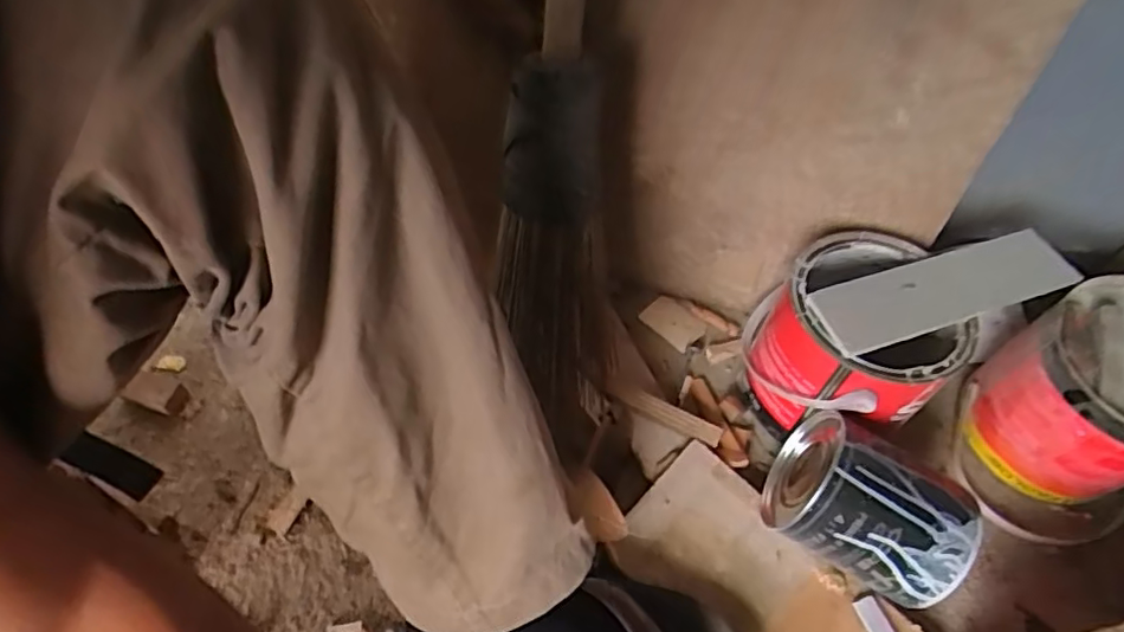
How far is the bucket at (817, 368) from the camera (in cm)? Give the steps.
Edge pixels: (742, 333), (977, 333)
Real size ~ 21.4 cm
Size in the image = 977 - 742 = 235 px
Focal length ~ 680 px
Distance = focal length * real size / size in the image = 680 * 21.4 / 235 = 61.9 cm
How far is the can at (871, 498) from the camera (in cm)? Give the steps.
Edge pixels: (776, 454), (969, 573)
Real size ~ 18.2 cm
Size in the image = sqrt((969 - 776)**2 + (573 - 454)**2) = 227 px
Distance = focal length * real size / size in the image = 680 * 18.2 / 227 = 54.5 cm
